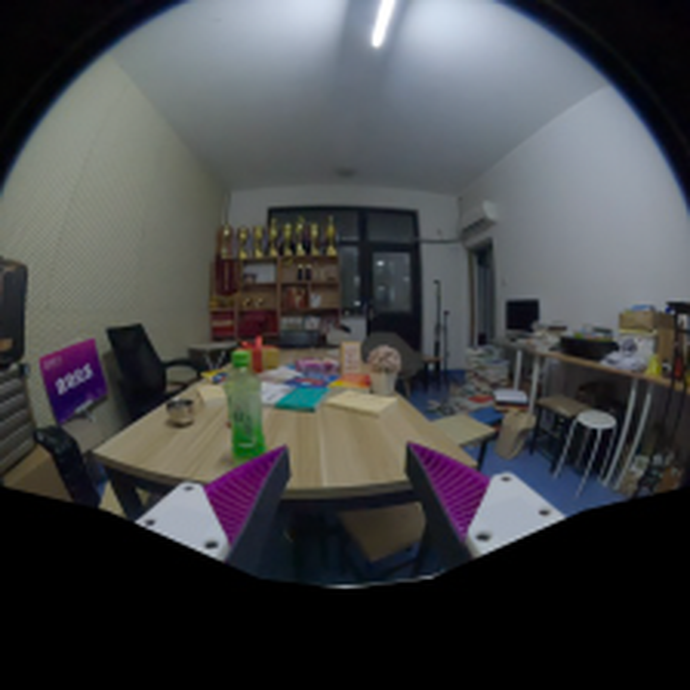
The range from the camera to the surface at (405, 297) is 390.5 cm.
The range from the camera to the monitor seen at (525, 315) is 234.9 cm.
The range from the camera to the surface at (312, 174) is 321.7 cm.
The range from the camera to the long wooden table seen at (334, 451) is 52.3 cm.
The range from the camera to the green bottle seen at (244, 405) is 44.0 cm.
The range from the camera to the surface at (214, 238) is 320.3 cm.
